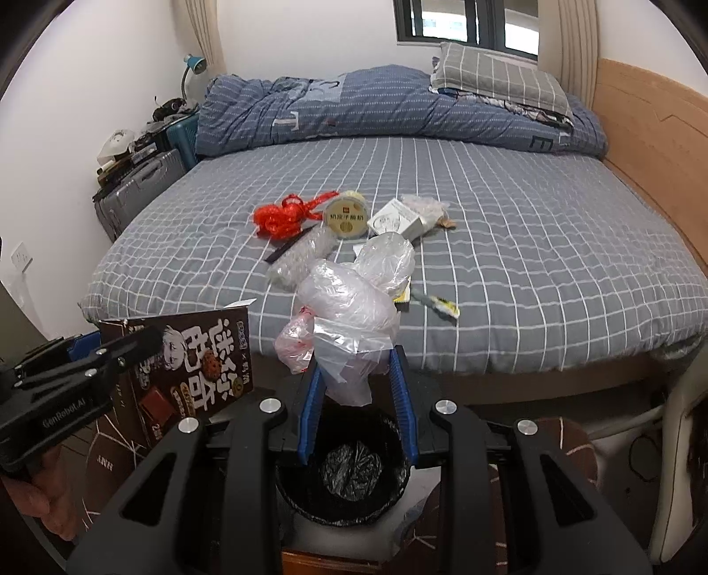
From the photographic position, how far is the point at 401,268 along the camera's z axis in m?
0.149

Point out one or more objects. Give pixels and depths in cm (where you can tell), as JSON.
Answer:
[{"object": "crumpled clear plastic bag", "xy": [354, 319]}, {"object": "black bin", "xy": [343, 469], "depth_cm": 64.2}]

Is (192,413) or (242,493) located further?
(192,413)

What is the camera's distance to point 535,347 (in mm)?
336

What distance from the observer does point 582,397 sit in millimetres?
669

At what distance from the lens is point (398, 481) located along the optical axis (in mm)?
421

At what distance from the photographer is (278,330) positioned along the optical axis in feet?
1.281

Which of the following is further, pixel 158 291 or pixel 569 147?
pixel 569 147

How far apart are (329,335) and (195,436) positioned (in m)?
0.063

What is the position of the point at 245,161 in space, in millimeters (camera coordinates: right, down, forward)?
(-468, -519, 960)

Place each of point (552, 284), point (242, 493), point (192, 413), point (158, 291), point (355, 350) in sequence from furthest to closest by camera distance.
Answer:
1. point (158, 291)
2. point (552, 284)
3. point (192, 413)
4. point (355, 350)
5. point (242, 493)

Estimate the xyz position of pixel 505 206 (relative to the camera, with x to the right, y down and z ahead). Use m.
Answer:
(0.343, -0.194, 0.561)

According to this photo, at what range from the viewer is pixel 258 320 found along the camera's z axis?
399mm

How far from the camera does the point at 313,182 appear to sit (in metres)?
0.717

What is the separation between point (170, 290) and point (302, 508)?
50.2cm

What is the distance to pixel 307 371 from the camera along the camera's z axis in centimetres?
9.8

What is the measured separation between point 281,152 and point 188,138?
21.19 inches

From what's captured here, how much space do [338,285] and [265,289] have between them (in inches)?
13.26
